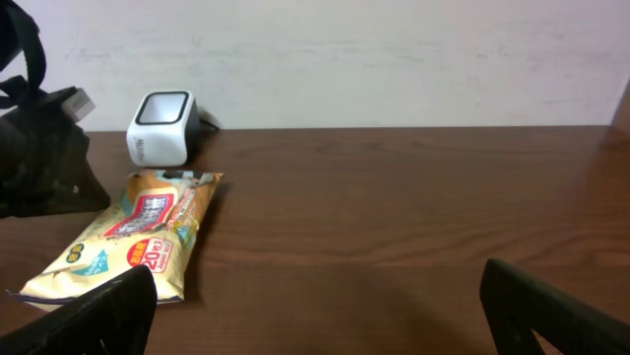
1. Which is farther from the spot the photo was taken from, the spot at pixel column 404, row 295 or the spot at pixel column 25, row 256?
The spot at pixel column 25, row 256
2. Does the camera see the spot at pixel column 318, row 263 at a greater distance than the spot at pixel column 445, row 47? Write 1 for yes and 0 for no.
0
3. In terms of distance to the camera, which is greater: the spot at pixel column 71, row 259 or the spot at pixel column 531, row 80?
The spot at pixel column 531, row 80
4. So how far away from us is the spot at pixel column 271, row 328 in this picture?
Roughly 260mm
